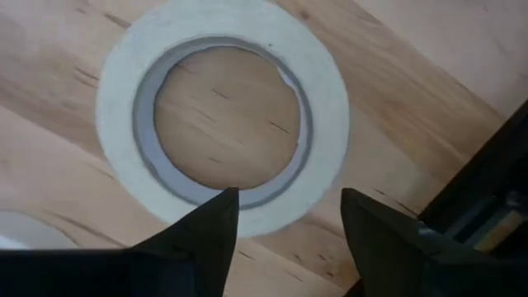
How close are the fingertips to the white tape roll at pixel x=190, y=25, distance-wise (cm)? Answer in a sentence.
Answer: The white tape roll at pixel x=190, y=25 is 8.3 cm away.
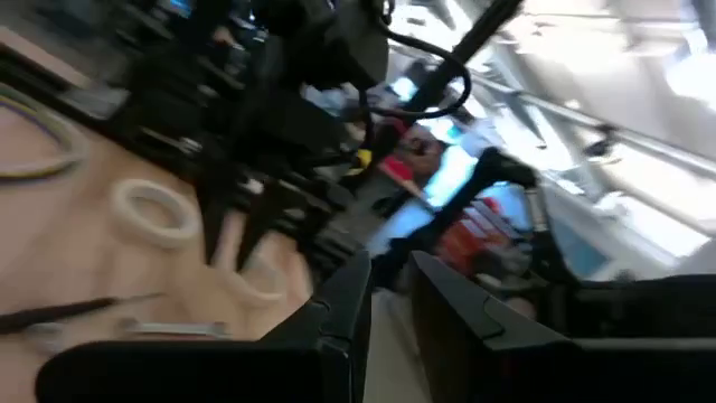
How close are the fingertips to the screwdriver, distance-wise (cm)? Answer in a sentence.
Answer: The screwdriver is 32.3 cm away.
